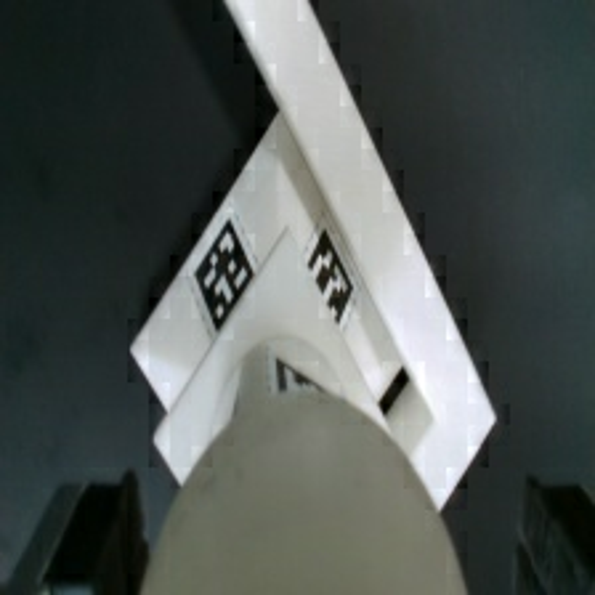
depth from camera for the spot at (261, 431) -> 0.072 metres
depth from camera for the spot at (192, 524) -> 0.066 metres
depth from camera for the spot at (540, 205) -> 0.199 metres
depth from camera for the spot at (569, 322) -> 0.207 metres
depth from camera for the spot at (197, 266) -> 0.176 metres
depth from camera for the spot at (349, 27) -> 0.180 metres
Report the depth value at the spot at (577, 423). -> 0.215 metres
